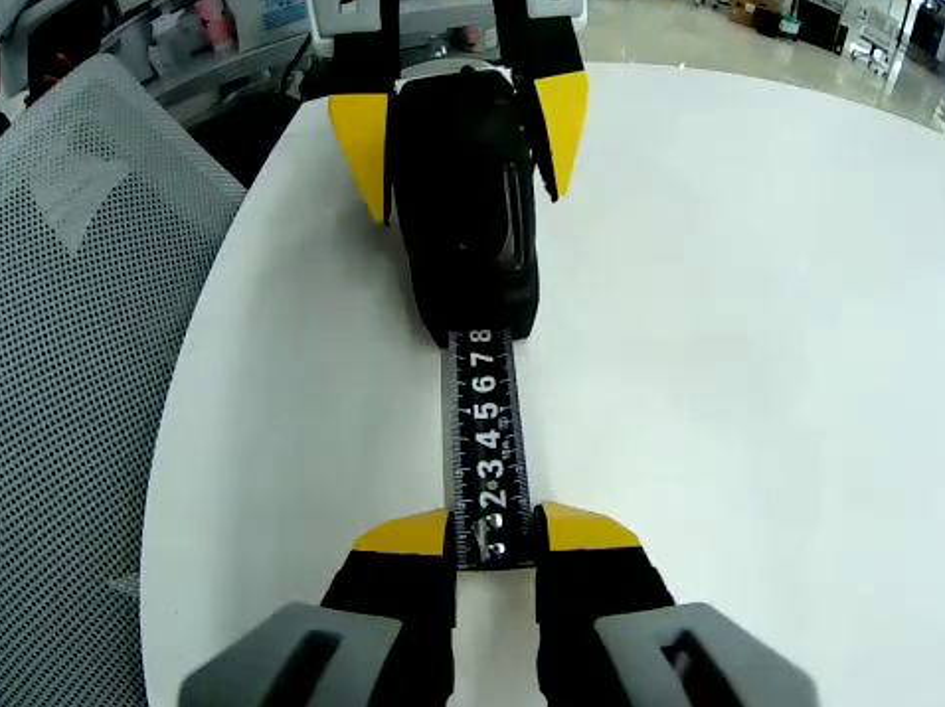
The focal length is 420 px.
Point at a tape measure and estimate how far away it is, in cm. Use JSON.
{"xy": [491, 510], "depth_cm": 11.7}
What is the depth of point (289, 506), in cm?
12.7
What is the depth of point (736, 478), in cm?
12.4
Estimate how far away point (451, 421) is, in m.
0.14
